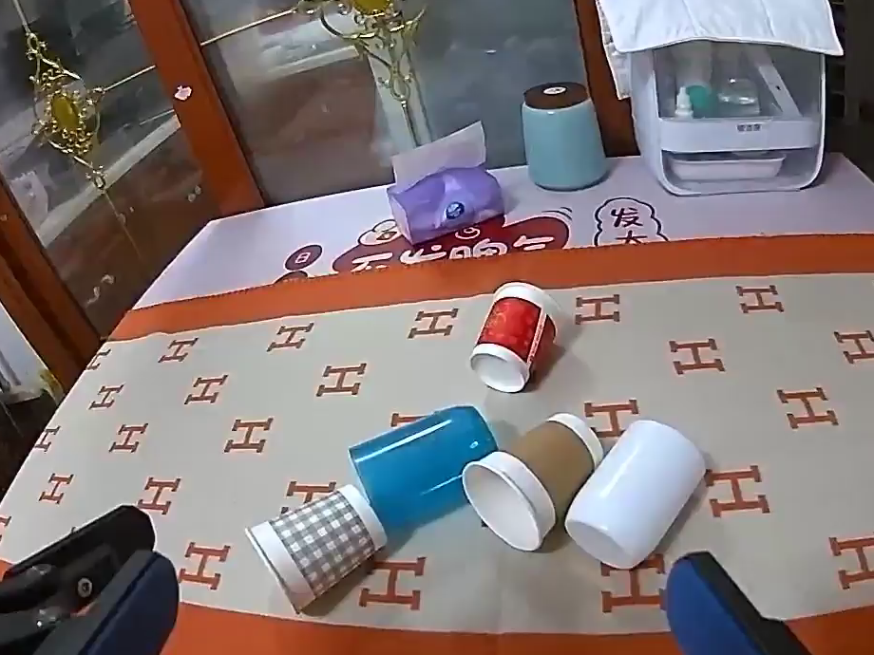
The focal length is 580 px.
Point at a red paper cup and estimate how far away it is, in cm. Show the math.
Pixel: (522, 321)
Edges: (496, 390), (535, 287)
Apparent span = √((535 - 496)² + (390 - 287)²) = 110 px
Physical span ≈ 9.6 cm
Distance from the camera = focal length · physical span / apparent span = 580 · 9.6 / 110 = 50.6 cm
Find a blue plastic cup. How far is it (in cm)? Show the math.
Pixel: (411, 467)
Edges: (365, 494), (494, 439)
Apparent span = √((494 - 365)² + (494 - 439)²) = 140 px
Physical span ≈ 10.0 cm
Distance from the camera = focal length · physical span / apparent span = 580 · 10.0 / 140 = 41.4 cm
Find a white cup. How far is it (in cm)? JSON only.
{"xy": [649, 476], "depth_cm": 35.1}
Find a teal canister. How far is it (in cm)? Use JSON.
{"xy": [564, 154], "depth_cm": 71.7}
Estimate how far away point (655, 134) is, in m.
0.630
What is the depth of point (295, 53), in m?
0.801
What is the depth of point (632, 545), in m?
0.332
